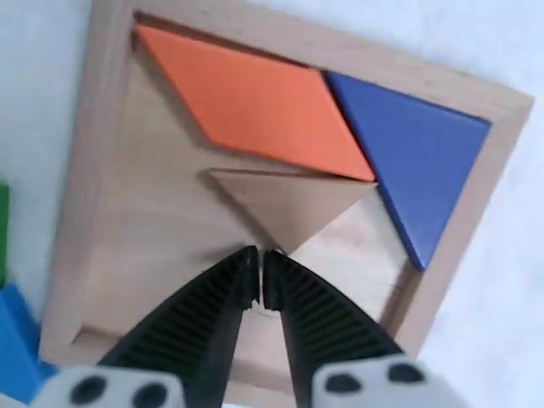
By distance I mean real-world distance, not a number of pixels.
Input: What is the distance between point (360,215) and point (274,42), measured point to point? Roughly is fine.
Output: 60 millimetres
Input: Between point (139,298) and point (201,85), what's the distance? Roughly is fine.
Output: 76 millimetres
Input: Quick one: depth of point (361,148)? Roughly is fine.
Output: 119 millimetres
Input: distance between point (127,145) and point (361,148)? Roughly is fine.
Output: 73 millimetres
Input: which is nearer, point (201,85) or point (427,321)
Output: point (201,85)
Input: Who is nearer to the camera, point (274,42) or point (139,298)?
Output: point (274,42)
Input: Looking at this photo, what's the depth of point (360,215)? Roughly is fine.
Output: 128 millimetres
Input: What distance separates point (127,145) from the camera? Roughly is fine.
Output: 120 millimetres
